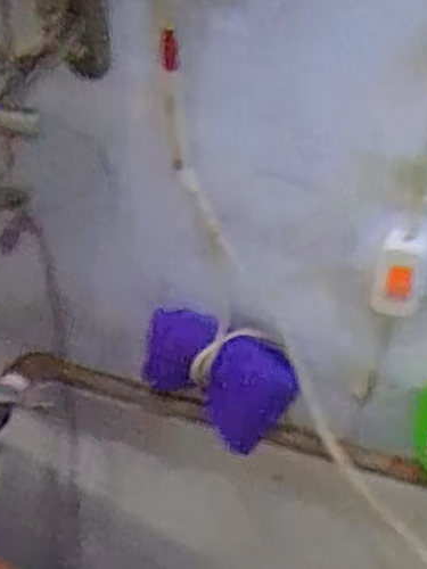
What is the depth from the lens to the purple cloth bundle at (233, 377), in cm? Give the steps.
Opposite edges: (152, 316), (281, 418)
True span parallel to the image plane ≈ 14.7 cm
Span in the image = √((281 - 152)² + (418 - 316)²) = 164 px
Focal length ≈ 780 px
Depth = focal length · true span / span in the image = 780 · 14.7 / 164 = 69.9 cm
